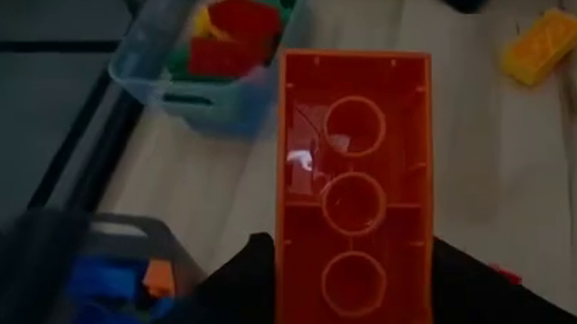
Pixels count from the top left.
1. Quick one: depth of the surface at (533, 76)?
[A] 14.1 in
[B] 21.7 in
[A] 14.1 in
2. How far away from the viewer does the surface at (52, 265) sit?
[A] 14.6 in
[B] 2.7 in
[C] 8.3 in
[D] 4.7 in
[A] 14.6 in
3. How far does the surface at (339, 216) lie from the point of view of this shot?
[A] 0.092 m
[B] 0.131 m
[A] 0.092 m
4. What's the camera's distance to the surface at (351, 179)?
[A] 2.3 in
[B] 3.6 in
[B] 3.6 in
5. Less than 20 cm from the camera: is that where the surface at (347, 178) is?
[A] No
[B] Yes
[B] Yes
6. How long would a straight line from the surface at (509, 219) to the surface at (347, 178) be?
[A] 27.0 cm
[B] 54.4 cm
[A] 27.0 cm
